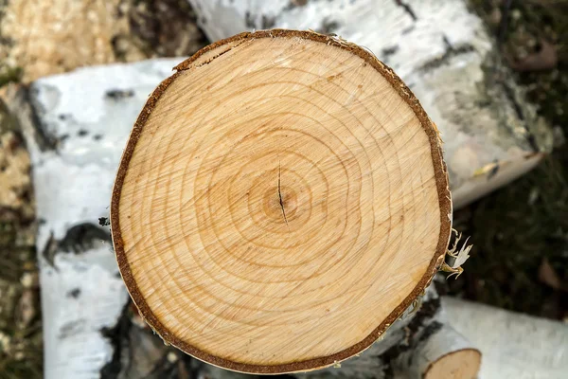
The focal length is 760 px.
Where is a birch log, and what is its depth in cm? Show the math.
Location: (278, 203)
Edge pixels: (185, 351), (372, 55)
Apparent size = sqrt((372 - 185)^2 + (351 - 55)^2) = 350 px
Real size ≈ 15.0 cm
Depth = focal length * real size / apparent size = 760 * 15.0 / 350 = 32.6 cm
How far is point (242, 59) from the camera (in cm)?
32.5
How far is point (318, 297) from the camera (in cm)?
32.7
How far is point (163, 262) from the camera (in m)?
0.324
